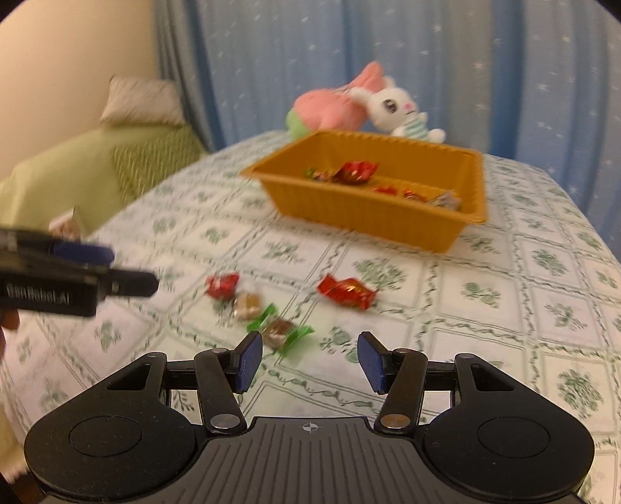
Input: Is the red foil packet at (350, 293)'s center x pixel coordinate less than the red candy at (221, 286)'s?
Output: no
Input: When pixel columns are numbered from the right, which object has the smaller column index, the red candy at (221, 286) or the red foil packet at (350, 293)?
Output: the red foil packet
